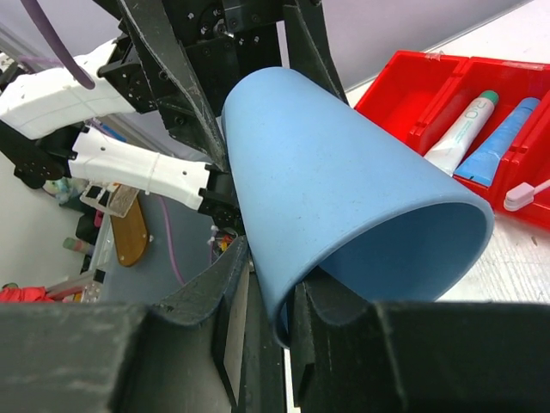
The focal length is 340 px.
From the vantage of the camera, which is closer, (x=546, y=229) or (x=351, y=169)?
(x=351, y=169)

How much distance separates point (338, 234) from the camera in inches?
3.55

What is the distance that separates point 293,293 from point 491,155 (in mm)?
433

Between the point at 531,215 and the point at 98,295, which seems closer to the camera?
the point at 531,215

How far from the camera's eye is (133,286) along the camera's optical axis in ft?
2.485

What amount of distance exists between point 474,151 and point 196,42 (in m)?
0.378

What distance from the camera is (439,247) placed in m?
0.140

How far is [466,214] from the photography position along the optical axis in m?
0.119

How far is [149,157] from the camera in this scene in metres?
0.507

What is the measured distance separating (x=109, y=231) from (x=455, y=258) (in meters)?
0.966

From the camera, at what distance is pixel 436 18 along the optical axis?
2.074 feet

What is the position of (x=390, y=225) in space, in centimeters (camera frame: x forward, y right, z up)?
(16.0, 5.6, -1.0)

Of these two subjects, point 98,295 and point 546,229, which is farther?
point 98,295

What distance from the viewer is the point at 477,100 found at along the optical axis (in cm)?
47.4

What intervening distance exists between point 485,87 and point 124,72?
1.549 ft

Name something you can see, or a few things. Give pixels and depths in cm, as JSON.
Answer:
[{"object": "toothbrush", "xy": [526, 194], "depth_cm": 35.5}]

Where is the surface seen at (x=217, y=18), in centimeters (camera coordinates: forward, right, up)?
(21.9, -3.6, 12.2)

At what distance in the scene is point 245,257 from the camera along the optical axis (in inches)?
4.73
